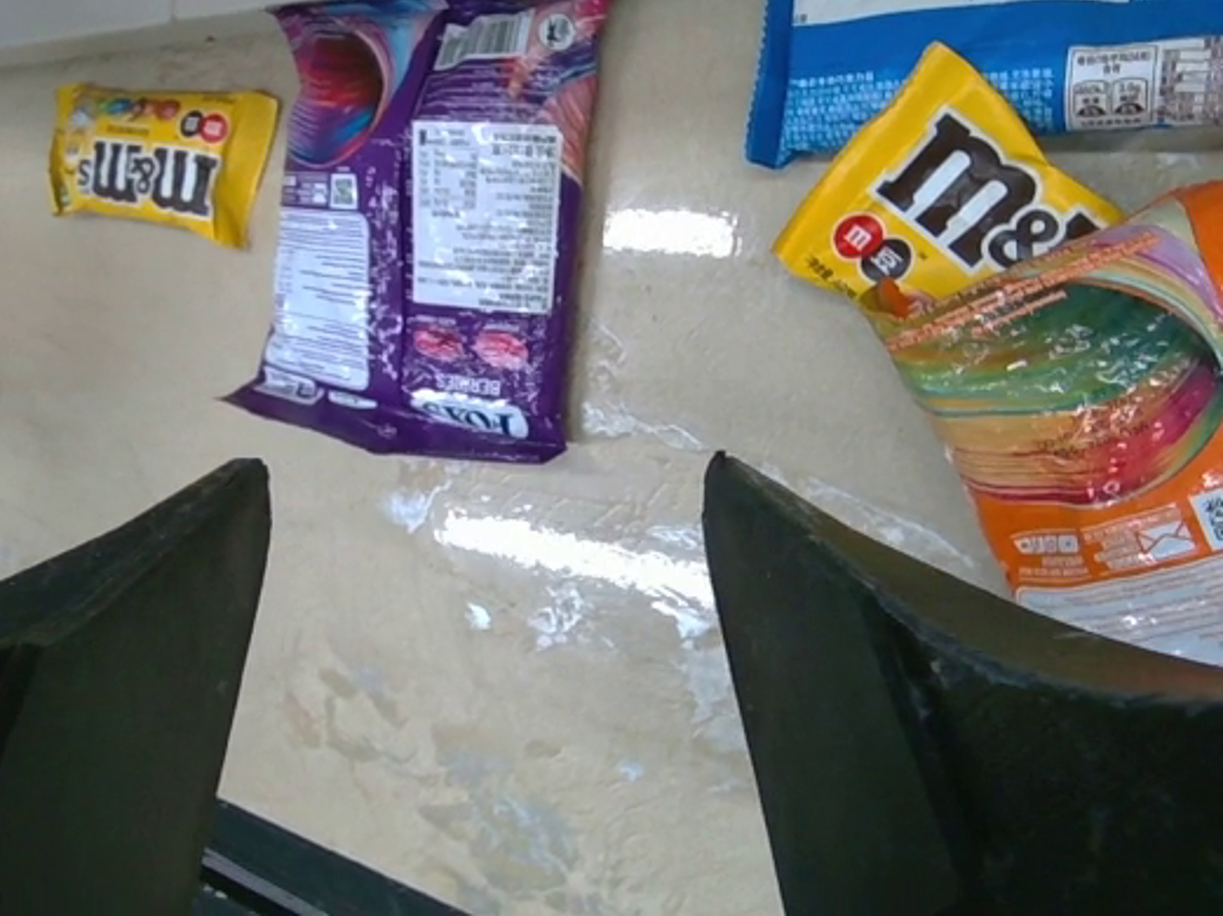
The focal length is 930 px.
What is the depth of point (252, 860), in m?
0.383
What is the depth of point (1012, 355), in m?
0.197
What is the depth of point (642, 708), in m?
0.295
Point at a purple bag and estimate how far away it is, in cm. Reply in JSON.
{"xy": [442, 111], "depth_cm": 29.6}
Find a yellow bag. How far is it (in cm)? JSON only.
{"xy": [156, 153], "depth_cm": 38.0}
